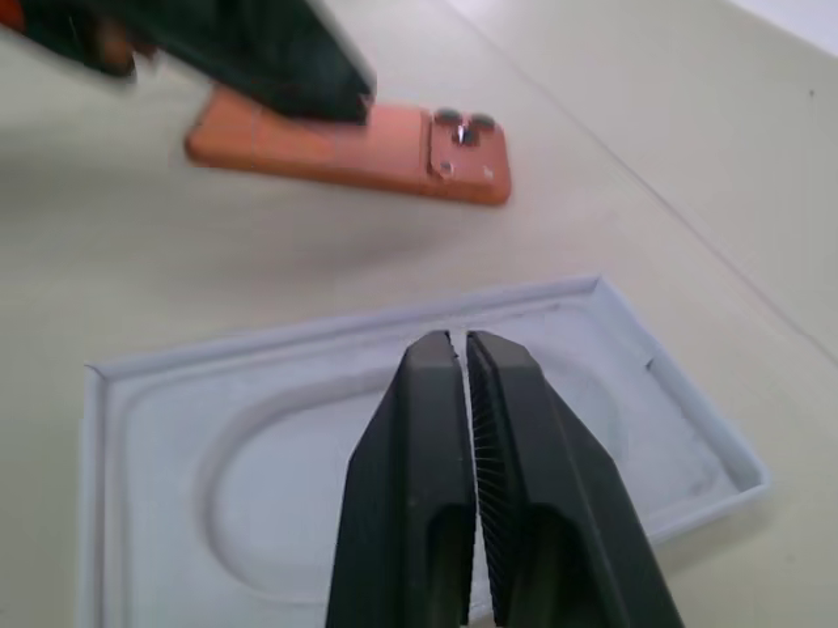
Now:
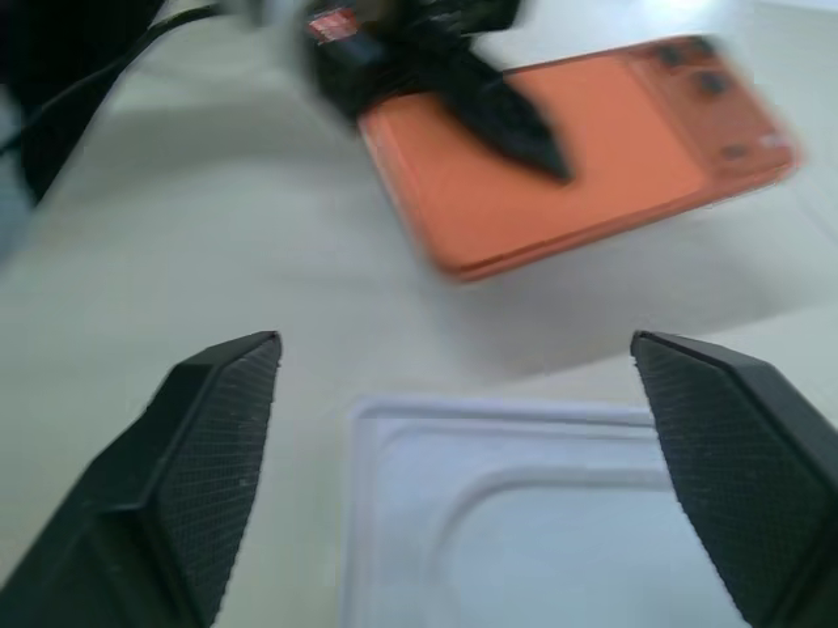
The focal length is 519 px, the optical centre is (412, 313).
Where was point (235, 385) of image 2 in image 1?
on the gripper
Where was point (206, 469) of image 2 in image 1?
on the gripper
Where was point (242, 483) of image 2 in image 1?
on the gripper
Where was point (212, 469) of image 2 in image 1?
on the gripper
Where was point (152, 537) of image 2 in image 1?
on the gripper
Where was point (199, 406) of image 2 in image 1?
on the gripper
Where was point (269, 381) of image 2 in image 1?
on the gripper
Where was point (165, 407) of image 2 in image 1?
on the gripper
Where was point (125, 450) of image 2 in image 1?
on the gripper
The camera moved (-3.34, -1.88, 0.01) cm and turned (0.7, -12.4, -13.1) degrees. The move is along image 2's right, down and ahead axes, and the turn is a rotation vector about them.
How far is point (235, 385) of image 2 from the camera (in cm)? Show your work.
Match in image 1: it moves with the camera, so can't triangulate
Estimated depth ≈ 7.7 cm
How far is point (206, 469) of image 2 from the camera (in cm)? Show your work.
Match in image 1: it moves with the camera, so can't triangulate
Estimated depth ≈ 6.7 cm
